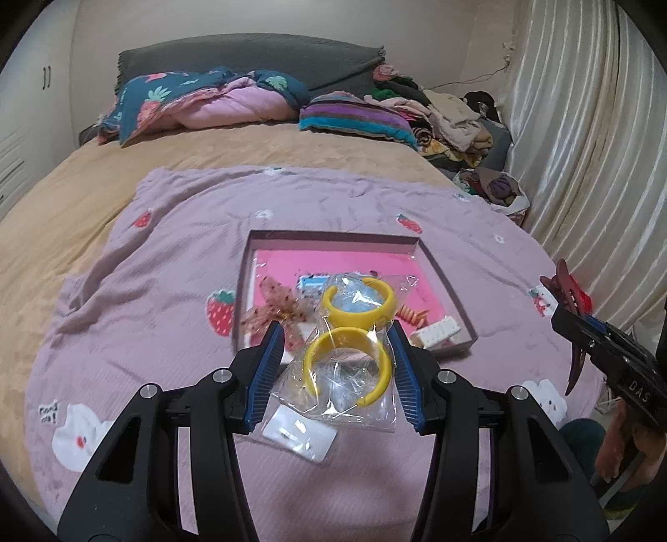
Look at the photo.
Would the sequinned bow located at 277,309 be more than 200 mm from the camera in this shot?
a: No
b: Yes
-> b
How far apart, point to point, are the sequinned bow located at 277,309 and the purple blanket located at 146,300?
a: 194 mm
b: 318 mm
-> a
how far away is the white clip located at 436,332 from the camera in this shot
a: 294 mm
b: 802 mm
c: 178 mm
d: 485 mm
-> a
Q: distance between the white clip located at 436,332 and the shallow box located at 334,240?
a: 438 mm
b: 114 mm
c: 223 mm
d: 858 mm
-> c
